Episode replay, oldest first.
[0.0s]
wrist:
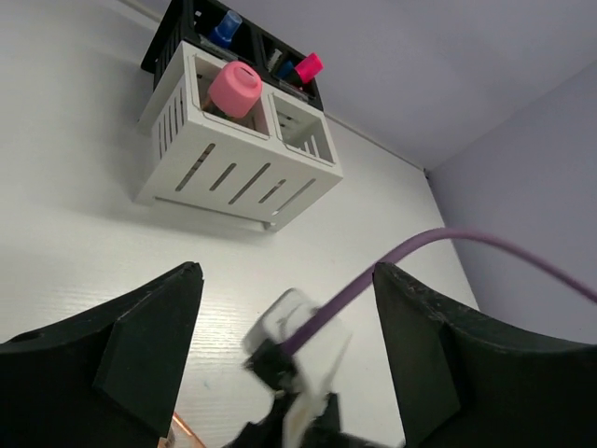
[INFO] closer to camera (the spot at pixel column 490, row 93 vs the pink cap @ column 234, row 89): pink cap @ column 234, row 89
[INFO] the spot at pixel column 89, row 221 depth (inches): 13.2
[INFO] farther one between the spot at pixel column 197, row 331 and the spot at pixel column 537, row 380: spot at pixel column 197, row 331
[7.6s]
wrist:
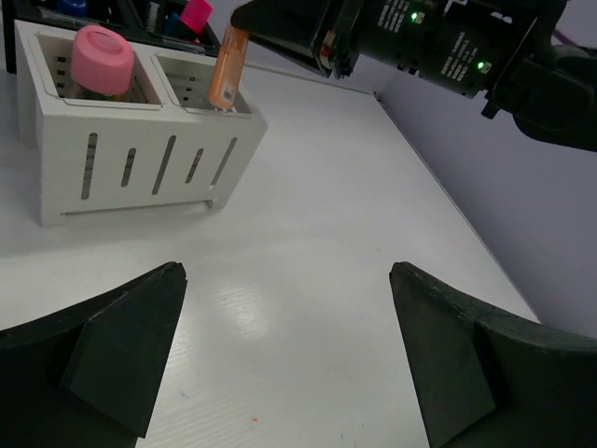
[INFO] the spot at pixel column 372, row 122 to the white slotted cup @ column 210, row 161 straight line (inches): 21.1
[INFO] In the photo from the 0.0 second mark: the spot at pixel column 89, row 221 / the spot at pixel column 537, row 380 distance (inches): 14.4
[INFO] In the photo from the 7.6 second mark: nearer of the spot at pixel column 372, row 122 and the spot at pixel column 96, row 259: spot at pixel column 96, row 259
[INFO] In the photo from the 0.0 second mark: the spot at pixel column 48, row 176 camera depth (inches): 13.0
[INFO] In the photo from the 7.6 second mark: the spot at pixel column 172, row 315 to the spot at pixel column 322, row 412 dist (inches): 10.6
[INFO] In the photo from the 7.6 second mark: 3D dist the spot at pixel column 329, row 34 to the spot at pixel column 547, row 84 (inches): 6.0
